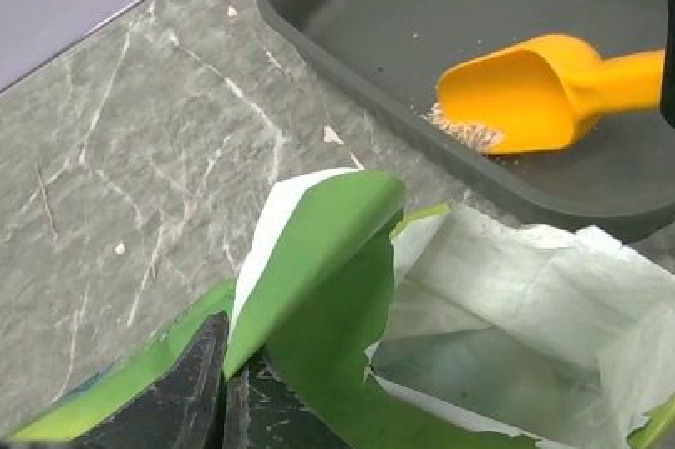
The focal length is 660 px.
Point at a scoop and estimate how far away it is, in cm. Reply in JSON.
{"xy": [532, 92], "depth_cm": 35.3}
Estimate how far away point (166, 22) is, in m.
0.62
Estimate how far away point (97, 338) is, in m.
0.46
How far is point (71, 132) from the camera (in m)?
0.59
